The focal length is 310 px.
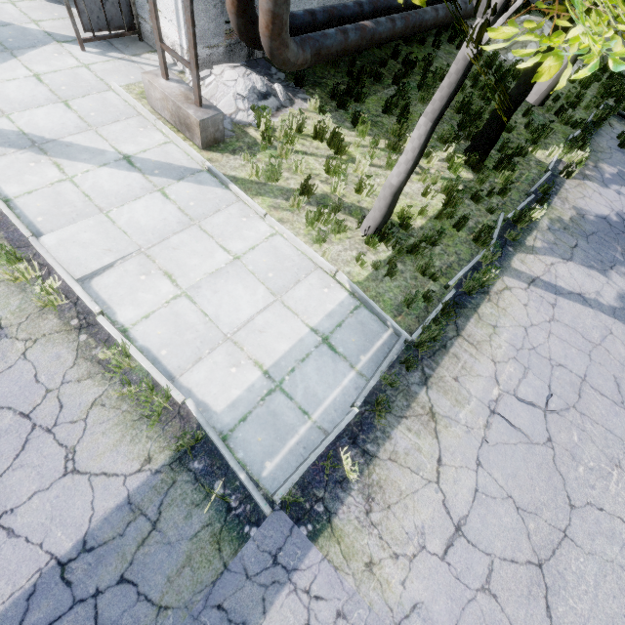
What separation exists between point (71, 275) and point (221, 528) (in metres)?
3.93

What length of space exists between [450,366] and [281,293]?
9.75ft

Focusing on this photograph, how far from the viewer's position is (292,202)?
5906 mm

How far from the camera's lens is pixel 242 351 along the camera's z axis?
4449 mm

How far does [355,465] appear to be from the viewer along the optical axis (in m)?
3.64

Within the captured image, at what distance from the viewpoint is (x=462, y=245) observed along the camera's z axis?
258 inches

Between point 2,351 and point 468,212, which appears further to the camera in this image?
point 468,212

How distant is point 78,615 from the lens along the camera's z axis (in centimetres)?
290

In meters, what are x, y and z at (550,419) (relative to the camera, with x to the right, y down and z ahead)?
(3.77, 1.69, 4.95)

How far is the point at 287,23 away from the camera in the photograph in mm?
6008

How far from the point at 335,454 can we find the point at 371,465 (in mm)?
496

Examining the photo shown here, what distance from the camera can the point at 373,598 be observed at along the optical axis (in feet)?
11.2

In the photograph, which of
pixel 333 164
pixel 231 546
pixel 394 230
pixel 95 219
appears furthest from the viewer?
pixel 333 164

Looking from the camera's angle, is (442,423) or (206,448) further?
(442,423)

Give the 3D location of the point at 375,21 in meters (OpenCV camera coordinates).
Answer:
(1.65, -7.59, 8.16)

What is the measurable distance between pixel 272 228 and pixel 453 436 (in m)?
4.47

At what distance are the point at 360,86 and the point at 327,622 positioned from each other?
1130 cm

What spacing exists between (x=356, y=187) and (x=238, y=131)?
2.90 metres

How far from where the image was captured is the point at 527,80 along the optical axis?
22.0ft

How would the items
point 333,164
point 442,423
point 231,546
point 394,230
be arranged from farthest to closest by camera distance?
point 333,164 > point 394,230 > point 442,423 > point 231,546

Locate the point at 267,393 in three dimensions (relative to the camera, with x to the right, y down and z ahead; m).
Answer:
(-0.62, 1.09, 4.23)

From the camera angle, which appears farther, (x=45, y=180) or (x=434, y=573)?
(x=45, y=180)

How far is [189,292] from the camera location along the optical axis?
4.68 meters
